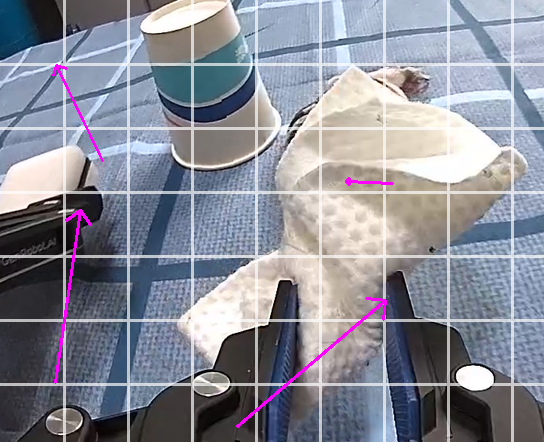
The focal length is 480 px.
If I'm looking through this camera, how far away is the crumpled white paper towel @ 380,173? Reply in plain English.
The depth of the crumpled white paper towel @ 380,173 is 12.4 centimeters.
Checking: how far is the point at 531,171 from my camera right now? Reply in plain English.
The point at 531,171 sits 20.9 centimeters from the camera.
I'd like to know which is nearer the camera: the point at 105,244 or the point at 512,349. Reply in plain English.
Of the point at 105,244 and the point at 512,349, the camera is closer to the point at 512,349.
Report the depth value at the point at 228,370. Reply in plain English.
From the lens, the point at 228,370 is about 8.8 centimeters away.
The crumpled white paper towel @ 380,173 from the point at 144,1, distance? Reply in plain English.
The 3D distance between the crumpled white paper towel @ 380,173 and the point at 144,1 comes to 164.8 centimeters.
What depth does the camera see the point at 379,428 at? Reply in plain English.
In this image, the depth of the point at 379,428 is roughly 14.7 centimeters.
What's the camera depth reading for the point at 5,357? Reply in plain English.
The z-distance from the camera to the point at 5,357 is 20.8 centimeters.
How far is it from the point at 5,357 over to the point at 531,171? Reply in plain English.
A string stretched from the point at 5,357 to the point at 531,171 would measure 27.3 centimeters.
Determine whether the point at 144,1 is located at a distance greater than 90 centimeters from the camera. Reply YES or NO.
YES
